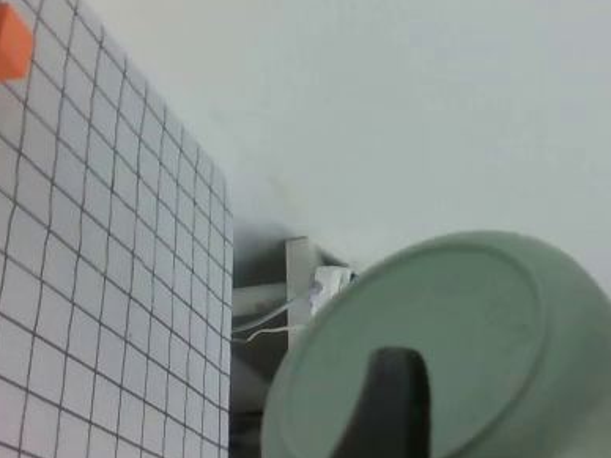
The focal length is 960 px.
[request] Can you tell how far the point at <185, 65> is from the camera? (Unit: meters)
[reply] 0.618 meters
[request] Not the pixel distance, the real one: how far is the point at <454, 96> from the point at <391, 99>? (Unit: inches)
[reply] 1.7 inches
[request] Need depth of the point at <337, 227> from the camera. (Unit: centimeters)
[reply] 77.5 centimeters
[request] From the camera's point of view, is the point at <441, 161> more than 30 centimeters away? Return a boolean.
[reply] True
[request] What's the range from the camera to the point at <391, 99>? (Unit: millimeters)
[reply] 650 millimeters
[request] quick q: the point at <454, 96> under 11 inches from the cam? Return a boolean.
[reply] False
